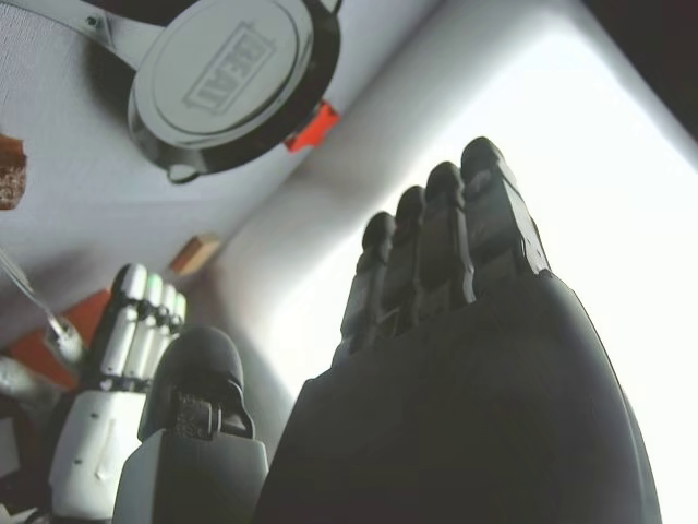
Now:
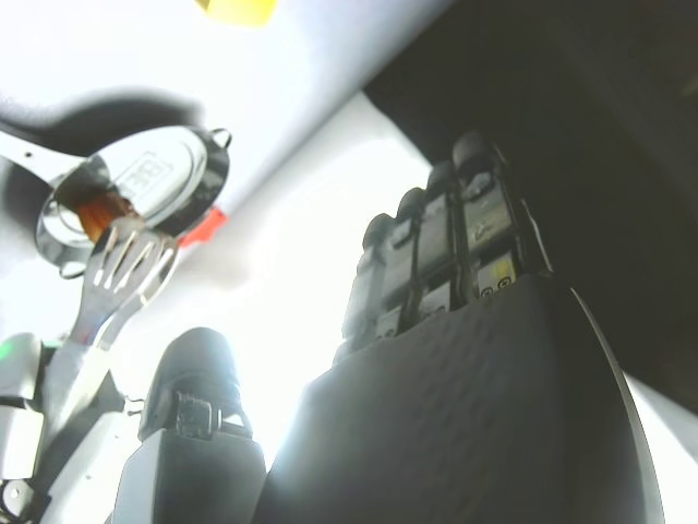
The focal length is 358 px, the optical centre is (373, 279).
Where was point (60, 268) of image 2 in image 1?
[167, 170]
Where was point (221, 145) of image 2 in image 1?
[330, 10]
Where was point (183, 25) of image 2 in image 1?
out of view
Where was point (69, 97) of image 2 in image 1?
out of view
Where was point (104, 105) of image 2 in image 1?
out of view
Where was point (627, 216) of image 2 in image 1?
out of view
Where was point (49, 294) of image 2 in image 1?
[167, 198]
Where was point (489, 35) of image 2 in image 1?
out of view
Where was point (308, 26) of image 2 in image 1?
out of view
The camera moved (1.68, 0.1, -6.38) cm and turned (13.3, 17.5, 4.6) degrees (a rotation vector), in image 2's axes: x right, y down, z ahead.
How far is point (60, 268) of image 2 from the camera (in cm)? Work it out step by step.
Same point in image 1: (167, 170)
Lens distortion: small
Without the rotation = (167, 170) rotated by (-13.3, -17.5, -4.6) degrees = (-9, 265)
Shift in x = -9 − 60 = -69 px
Pixels from centre = -9 − 373 = -382 px
Depth = (focal length × move right − pixels from centre × move ahead) / shift = (358 × 1.68 − (-382) × (-6.38)) / (-69) = (601.44 − 2437.16) / (-69) = -1835.72 / (-69) = 26.6 cm
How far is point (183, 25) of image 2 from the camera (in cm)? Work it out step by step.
Same point in image 1: out of view, so can't triangulate
Depth by eye ≈ 20.9 cm
